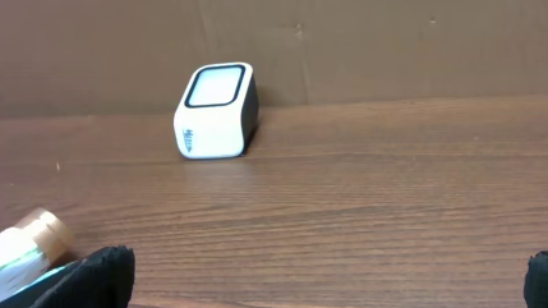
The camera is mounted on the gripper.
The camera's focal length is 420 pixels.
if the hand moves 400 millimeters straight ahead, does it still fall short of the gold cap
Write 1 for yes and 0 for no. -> 0
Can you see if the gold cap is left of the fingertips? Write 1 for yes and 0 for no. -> 1
